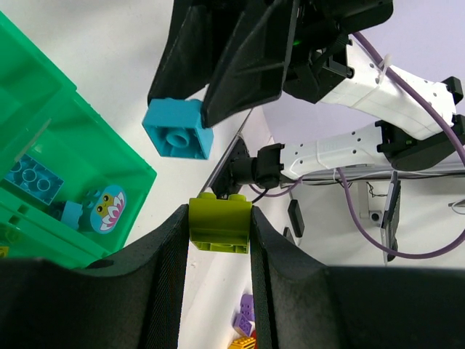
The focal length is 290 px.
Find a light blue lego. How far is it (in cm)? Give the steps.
Position in the image: (171, 123)
Opposite edges: (144, 127), (211, 129)
Apparent size = √((211 − 144)² + (129 − 127)²) = 67 px
Real size ≈ 3.7 cm
Depth = focal length × real size ÷ apparent size = 290 × 3.7 ÷ 67 = 16.0 cm
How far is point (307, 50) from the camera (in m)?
0.28
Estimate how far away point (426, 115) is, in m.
0.36
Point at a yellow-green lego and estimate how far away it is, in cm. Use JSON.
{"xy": [219, 222], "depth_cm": 14.2}
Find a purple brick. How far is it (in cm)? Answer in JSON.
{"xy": [248, 312], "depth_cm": 70.6}
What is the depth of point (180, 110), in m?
0.15
